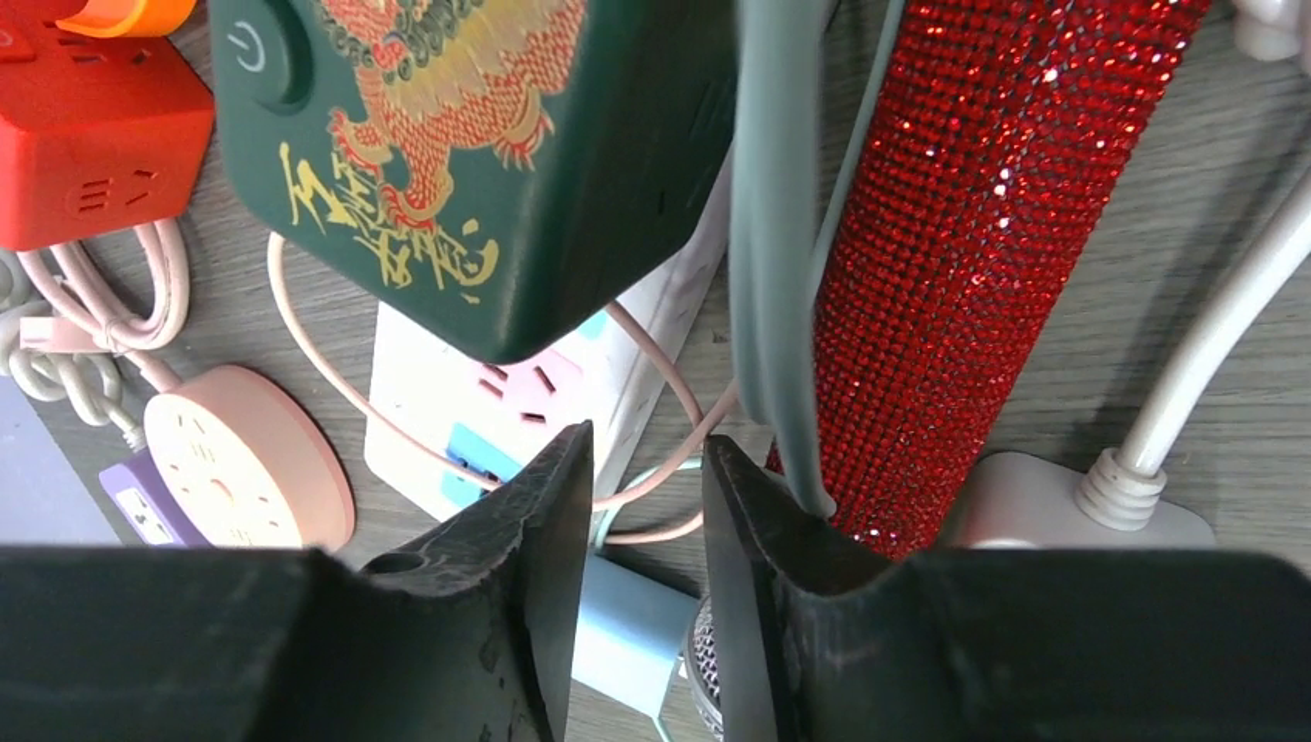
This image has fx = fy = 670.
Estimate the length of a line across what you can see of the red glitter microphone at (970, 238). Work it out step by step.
Real size ≈ 3.7 cm
Opposite edges: (854, 179), (1060, 285)
Size in the image = √((1060 - 854)² + (285 - 179)²) = 232 px
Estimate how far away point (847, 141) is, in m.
0.138
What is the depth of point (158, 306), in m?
0.278
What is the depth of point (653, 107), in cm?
7.7
